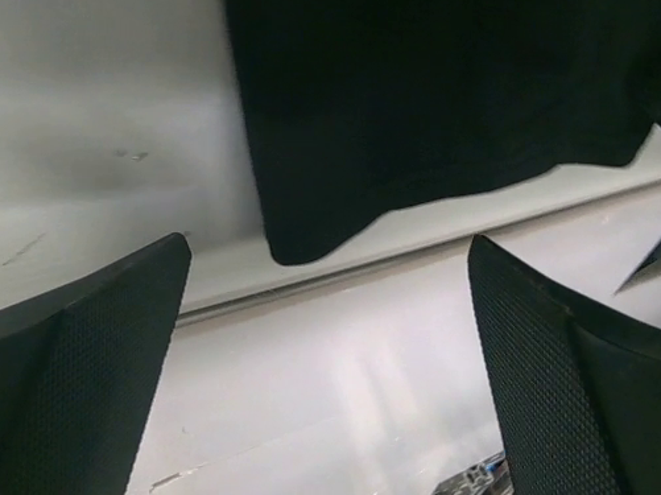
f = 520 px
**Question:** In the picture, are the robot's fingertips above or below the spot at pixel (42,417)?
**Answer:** above

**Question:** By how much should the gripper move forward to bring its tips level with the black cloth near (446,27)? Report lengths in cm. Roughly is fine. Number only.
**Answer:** 6

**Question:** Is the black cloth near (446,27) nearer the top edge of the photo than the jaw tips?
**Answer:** yes

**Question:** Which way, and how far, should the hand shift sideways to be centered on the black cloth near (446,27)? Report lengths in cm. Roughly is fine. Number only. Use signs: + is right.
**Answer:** +4

